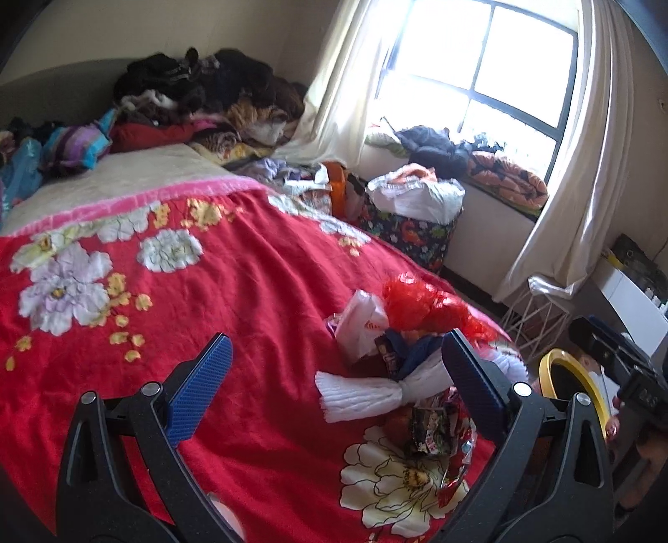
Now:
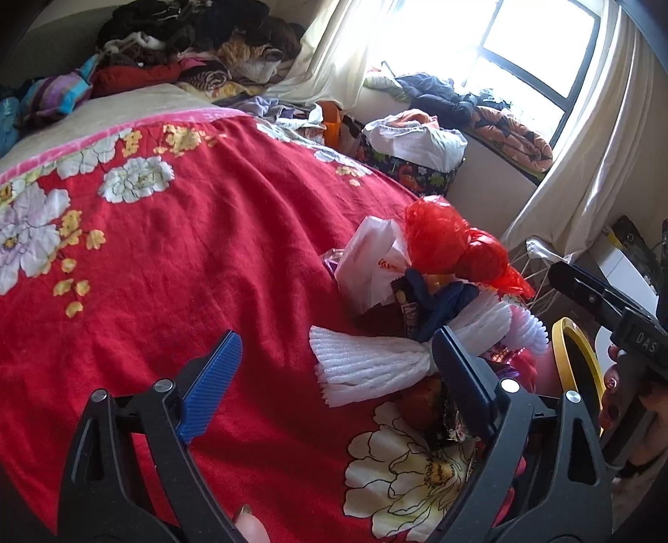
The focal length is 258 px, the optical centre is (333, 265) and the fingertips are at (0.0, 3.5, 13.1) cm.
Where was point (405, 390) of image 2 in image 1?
[385, 415]
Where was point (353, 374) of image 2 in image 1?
[343, 401]
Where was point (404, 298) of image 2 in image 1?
[385, 350]
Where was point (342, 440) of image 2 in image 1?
[339, 449]
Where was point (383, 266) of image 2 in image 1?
[369, 327]
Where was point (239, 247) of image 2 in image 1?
[262, 314]
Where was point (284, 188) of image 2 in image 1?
[295, 261]
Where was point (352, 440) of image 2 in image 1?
[346, 449]
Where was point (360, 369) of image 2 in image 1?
[348, 397]
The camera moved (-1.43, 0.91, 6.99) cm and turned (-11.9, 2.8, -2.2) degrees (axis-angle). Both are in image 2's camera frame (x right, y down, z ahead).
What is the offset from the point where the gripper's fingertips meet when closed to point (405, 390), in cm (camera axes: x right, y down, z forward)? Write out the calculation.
In image 1: (385, 415)
Lens distortion: significant, but it mostly cancels in the depth
Corrected for the turn = (385, 415) rotated by (11.9, -2.8, 2.2) degrees = (364, 351)
Parallax in x = 364 - 405 = -41 px
Pixels from centre = 364 - 333 = 31 px
Depth = (focal length * move right - pixels from centre * move ahead) / parallax = (258 * (-1.43) - 31 * 6.99) / (-41) = (-368.94 - 216.69) / (-41) = -585.63 / (-41) = 14.3 cm
Right of the camera ≈ 4.5 cm
Down from the camera ≈ 7.8 cm
From the fingertips = (right, down, depth) - fingertips = (4.5, 7.8, 14.3) - (0.0, 3.5, 13.1) = (4.5, 4.3, 1.2) cm
Between the fingers? no
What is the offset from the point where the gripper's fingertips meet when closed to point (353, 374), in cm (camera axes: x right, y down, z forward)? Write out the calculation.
In image 1: (343, 401)
Lens distortion: too large to triangulate
Depth ≈ 11.8 cm
Right of the camera ≈ 1.0 cm
Down from the camera ≈ 5.3 cm
From the fingertips = (right, down, depth) - fingertips = (1.0, 5.3, 11.8) - (0.0, 3.5, 13.1) = (1.0, 1.8, -1.3) cm
Between the fingers? maybe
